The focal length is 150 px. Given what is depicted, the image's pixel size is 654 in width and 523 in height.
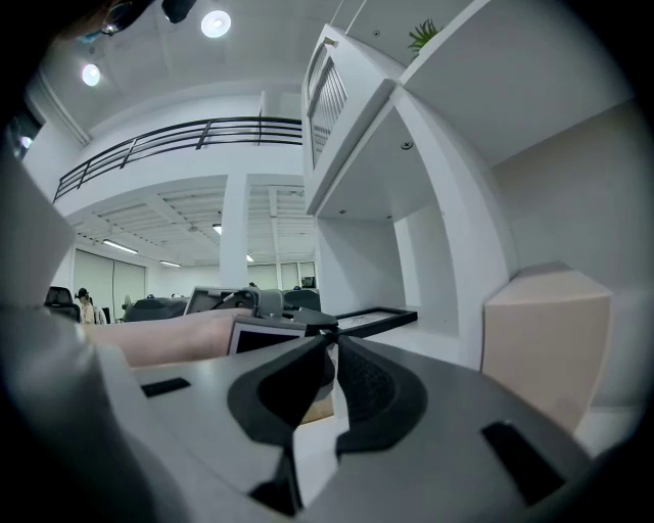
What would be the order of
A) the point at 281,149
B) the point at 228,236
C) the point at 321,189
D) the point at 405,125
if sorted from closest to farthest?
the point at 405,125 < the point at 321,189 < the point at 228,236 < the point at 281,149

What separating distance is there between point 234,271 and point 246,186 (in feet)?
3.13

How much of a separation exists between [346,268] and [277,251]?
3.98 metres

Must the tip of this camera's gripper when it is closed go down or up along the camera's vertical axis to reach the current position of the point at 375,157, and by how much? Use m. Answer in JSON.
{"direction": "up", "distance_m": 0.184}

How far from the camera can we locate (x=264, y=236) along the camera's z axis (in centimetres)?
360.2

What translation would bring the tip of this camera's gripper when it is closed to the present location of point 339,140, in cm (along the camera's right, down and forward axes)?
(1.9, -21.4, 6.6)

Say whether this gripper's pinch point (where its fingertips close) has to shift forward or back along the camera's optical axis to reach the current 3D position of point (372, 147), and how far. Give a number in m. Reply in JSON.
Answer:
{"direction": "forward", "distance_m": 0.046}

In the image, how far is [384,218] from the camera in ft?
1.19

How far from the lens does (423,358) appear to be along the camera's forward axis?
68mm

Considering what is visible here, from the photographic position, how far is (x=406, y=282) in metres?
0.38

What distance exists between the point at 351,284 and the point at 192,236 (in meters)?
4.30

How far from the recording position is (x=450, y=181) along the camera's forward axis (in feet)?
0.24

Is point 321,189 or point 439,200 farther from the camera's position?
point 321,189

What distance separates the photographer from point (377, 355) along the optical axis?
75 mm

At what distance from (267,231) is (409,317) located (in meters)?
3.71

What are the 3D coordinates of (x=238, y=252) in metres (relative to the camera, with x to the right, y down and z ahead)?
(-0.873, -0.087, 1.339)

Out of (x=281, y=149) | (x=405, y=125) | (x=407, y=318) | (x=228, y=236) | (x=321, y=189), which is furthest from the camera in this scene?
(x=281, y=149)

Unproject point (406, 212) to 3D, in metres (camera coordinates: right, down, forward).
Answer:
(0.179, -0.117, 0.337)

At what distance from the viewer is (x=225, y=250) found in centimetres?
129.5

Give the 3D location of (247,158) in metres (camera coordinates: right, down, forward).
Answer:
(-0.972, -1.212, 1.489)

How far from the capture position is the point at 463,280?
6.8 cm

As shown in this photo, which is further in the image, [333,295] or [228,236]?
[228,236]

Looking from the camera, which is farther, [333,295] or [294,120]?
[294,120]

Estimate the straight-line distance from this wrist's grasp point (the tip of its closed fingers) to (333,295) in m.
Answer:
0.21

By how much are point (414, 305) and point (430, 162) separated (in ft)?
1.19

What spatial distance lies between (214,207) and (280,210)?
1.22 m

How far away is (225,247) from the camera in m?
1.30
